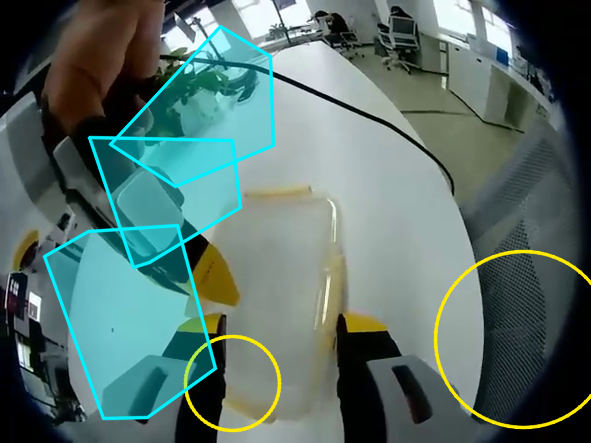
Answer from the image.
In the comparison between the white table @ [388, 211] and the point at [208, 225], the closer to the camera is the white table @ [388, 211].
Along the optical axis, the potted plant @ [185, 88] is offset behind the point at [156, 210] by 13 inches.
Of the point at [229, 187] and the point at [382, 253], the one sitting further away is the point at [229, 187].
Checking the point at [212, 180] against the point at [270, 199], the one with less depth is the point at [270, 199].
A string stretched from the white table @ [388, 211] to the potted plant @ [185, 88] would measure 22 inches.
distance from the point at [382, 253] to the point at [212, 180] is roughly 12 inches
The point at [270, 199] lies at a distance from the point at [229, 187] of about 4 inches.
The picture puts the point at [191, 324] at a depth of 3 inches.
